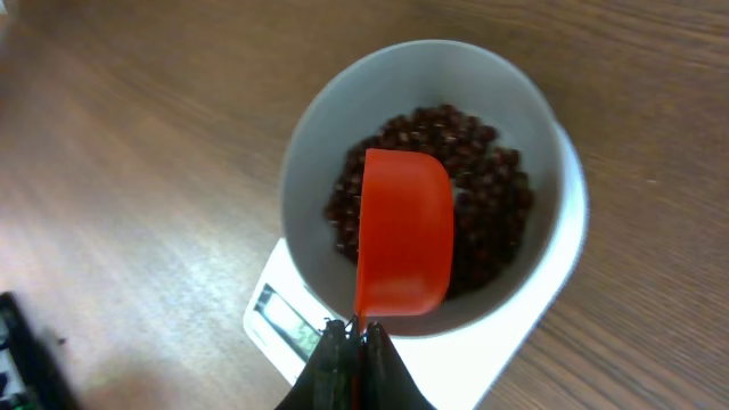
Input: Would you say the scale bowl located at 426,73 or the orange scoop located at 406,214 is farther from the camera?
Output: scale bowl
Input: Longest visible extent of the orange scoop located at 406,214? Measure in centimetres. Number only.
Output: 5.1
